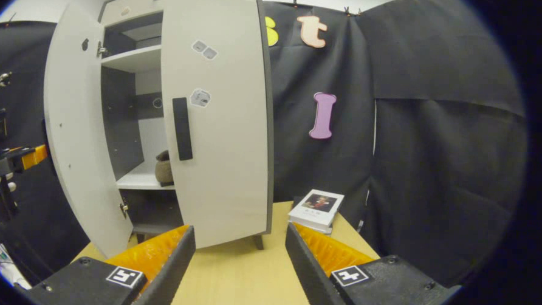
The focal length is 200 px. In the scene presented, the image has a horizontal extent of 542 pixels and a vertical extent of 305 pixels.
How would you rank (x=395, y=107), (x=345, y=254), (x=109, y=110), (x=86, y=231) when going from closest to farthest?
(x=345, y=254)
(x=86, y=231)
(x=109, y=110)
(x=395, y=107)

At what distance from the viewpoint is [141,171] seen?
0.59 m

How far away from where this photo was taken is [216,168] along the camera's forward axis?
463 millimetres

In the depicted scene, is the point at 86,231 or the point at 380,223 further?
the point at 380,223

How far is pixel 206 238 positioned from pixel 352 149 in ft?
3.34

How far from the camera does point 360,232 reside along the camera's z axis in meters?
1.30

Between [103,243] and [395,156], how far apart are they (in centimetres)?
136.0

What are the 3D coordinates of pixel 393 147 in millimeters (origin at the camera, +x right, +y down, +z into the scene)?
(729, -32, 976)

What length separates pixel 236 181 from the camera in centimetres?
49.6

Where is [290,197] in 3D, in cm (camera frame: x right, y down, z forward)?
(12.8, 31.9, 119.7)

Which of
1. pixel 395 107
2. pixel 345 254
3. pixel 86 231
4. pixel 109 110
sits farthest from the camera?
pixel 395 107

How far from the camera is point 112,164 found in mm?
451

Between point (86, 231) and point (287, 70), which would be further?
point (287, 70)

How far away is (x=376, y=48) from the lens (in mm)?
903

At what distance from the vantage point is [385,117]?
100.5cm

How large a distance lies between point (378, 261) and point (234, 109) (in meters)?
0.44

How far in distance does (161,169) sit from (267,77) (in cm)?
40.7

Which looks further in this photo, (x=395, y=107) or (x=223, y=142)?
(x=395, y=107)

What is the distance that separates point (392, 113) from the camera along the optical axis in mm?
942

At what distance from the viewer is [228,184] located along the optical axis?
0.49 metres

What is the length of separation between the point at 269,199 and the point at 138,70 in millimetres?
715

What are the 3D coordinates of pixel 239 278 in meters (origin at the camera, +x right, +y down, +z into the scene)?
(-0.075, 0.447, 0.479)

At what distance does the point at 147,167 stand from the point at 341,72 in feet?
3.87
